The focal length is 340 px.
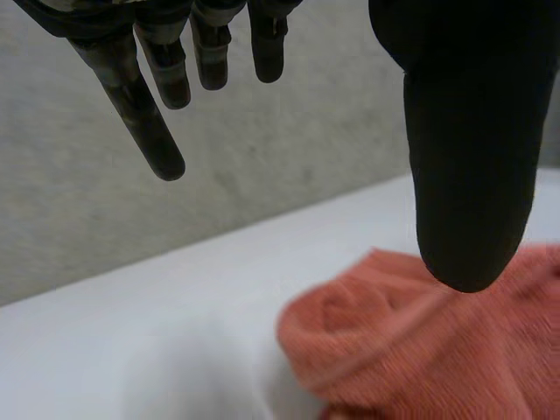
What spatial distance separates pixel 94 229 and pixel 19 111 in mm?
211

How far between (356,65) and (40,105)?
1.978 ft

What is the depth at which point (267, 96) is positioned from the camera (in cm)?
67.7

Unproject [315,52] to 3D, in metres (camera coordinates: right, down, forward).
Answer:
(0.071, -0.329, 0.702)

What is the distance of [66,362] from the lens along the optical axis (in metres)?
0.38

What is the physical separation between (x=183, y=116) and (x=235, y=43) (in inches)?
6.63

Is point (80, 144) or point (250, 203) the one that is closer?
point (80, 144)

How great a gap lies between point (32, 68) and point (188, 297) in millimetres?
418

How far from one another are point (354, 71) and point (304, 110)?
15.2 cm

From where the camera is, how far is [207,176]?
2.163ft

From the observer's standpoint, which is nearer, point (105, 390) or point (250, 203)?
point (105, 390)

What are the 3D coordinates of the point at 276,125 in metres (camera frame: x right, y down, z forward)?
(-0.008, -0.178, 0.699)

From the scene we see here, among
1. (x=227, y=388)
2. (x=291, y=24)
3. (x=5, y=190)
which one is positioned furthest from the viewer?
(x=291, y=24)

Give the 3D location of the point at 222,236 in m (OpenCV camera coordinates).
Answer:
(-0.116, 0.047, 0.684)

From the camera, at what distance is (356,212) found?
67.6cm

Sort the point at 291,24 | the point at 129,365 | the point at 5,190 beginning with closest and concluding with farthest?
the point at 129,365 → the point at 5,190 → the point at 291,24

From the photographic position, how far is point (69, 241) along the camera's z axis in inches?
22.87

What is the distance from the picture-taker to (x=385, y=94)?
79.7 centimetres

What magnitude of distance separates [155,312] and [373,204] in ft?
1.51

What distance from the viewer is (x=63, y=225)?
1.878 ft

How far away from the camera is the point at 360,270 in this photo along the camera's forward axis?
426 mm

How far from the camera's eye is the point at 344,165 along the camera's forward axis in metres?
0.79

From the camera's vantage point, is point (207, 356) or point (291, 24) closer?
point (207, 356)
